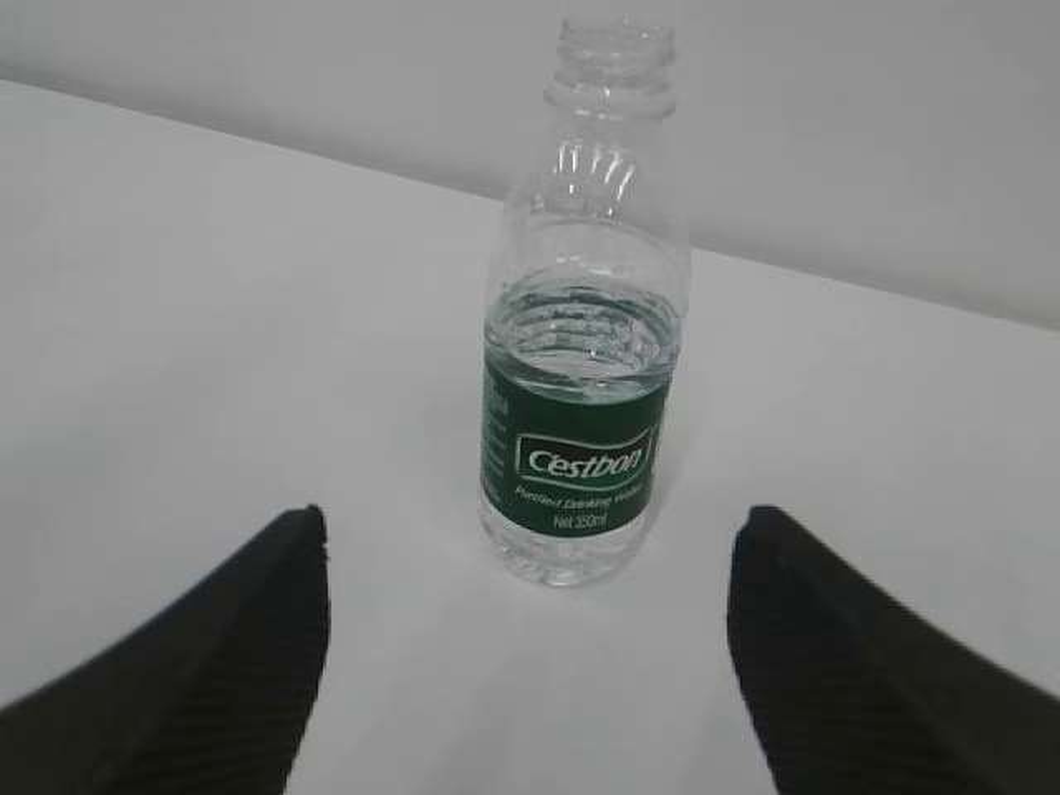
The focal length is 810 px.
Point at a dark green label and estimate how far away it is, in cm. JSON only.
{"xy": [568, 467], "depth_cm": 24.1}
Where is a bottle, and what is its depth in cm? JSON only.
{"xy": [587, 285], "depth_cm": 22.2}
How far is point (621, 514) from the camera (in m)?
0.259
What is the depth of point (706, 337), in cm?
41.5
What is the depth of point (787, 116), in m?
0.456
